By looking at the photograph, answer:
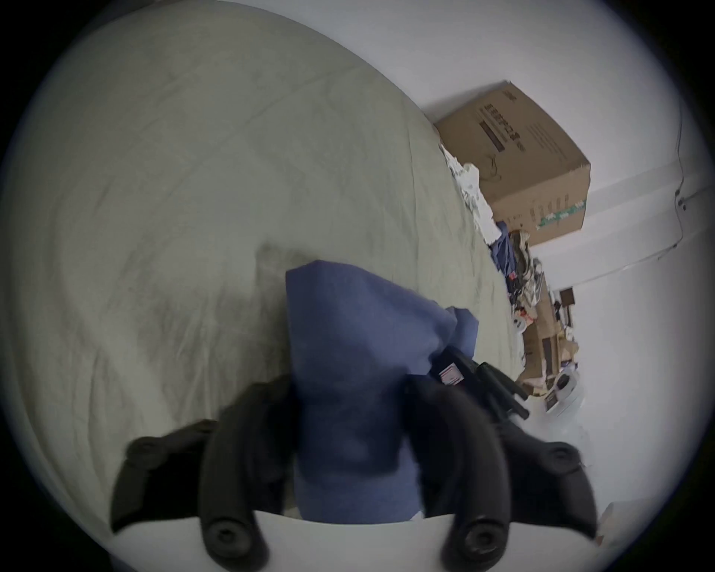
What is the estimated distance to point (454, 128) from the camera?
734mm

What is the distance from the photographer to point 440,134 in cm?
79.3

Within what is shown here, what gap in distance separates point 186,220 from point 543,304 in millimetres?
1874

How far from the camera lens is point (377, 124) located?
0.292 meters

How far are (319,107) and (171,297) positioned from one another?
0.852 feet

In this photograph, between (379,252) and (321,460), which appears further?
(379,252)

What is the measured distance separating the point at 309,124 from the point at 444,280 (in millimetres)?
256

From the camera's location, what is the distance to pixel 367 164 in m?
0.225

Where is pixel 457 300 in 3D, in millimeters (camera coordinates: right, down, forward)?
(148, 20, 293)

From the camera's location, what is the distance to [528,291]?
0.758m

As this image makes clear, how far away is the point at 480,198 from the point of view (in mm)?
569

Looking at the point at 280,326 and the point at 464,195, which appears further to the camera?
the point at 464,195

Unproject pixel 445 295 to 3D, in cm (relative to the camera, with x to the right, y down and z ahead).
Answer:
(11.7, 1.1, 26.8)

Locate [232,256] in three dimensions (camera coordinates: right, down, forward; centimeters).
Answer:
(-7.0, -1.7, 10.5)

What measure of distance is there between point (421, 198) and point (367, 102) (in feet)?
0.756

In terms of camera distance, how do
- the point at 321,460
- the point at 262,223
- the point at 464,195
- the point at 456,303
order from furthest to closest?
the point at 464,195, the point at 456,303, the point at 262,223, the point at 321,460

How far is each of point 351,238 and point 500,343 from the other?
49.9cm

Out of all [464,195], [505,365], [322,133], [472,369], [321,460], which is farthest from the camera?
[464,195]

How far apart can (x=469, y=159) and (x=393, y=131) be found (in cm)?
55.5

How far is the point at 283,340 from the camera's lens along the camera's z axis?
11.4cm

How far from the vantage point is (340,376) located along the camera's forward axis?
96 mm

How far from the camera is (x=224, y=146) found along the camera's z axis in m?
0.111

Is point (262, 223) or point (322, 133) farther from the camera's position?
point (322, 133)
